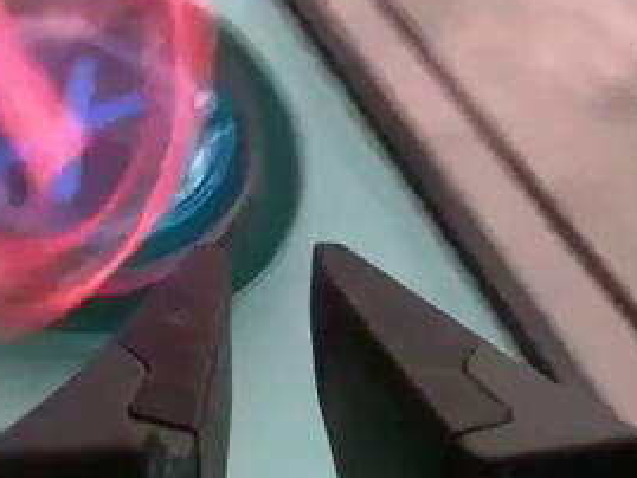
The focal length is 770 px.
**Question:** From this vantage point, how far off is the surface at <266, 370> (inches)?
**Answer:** 14.4 in.

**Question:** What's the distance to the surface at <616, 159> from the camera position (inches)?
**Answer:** Depth: 94.5 in.

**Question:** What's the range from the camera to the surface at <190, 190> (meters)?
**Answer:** Approximately 0.358 m.

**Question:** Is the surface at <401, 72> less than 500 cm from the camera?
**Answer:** Yep

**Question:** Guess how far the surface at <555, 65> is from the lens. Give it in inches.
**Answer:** It's about 101.2 in away.

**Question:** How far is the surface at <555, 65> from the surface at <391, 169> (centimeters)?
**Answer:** 226.2 cm or so.

